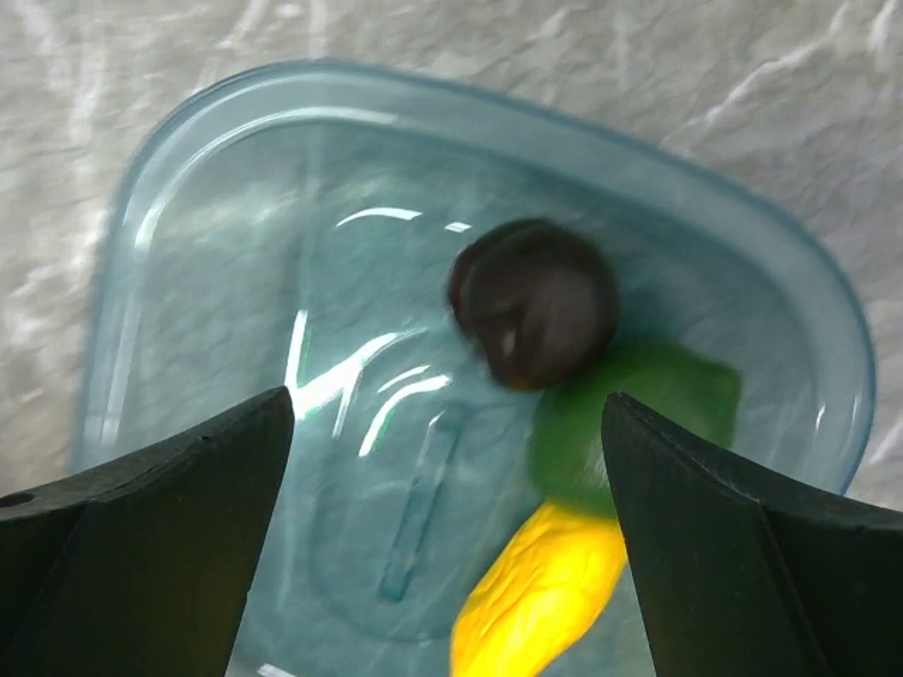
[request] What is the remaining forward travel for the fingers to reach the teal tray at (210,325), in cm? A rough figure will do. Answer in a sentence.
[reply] The teal tray at (210,325) lies ahead of the gripper tips, along the gripper axis, by 9 centimeters.
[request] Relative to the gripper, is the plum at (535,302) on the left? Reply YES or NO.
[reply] NO
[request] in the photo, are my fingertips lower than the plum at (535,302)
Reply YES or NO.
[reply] YES.
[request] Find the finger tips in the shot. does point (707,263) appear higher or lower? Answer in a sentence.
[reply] In the shot, point (707,263) appears higher than the finger tips.
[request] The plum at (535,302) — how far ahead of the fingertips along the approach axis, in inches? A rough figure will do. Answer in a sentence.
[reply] Along where the gripper points, the separation between its tips and the plum at (535,302) is 2 inches.
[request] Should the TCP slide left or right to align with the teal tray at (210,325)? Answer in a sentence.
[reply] Measured against the claw, the teal tray at (210,325) lies left.
